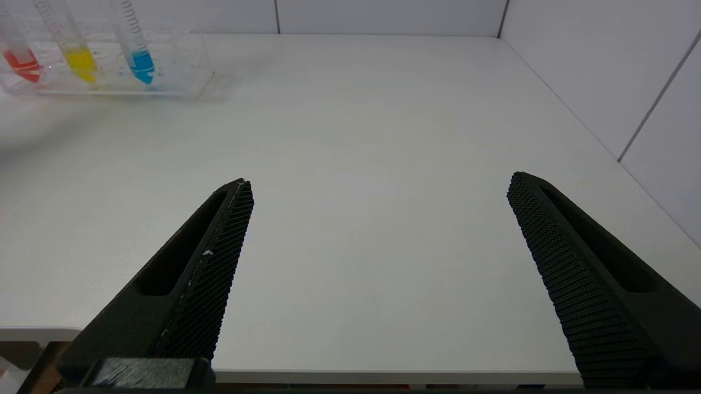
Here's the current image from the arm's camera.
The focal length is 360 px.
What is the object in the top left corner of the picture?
It is a clear rack holding plastic tubes of coloured liquid.
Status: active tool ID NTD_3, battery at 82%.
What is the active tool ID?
NTD_3
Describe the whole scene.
A mostly empty white tabletop is seen between two black, ridged gripper fingers. At the far left, a clear rack holds tubes with red, yellow and blue liquid. Pale panels stand behind the table and along its right side.
Report the point-to-point distance between the rack at (181, 71) and pixel (371, 258). Measure in millimeters.
It comes to 422 mm.
Give me the depth of the rack at (181, 71). Measure in millimeters.
I'd estimate 519 mm.
Are the camera and pixel (462, 47) separated by more than 300 mm? (Y/N)
Y
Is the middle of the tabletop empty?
Yes, it's empty.
From where this photo was taken, how far away is pixel (204, 94)? Measure in millimeters.
508 mm.
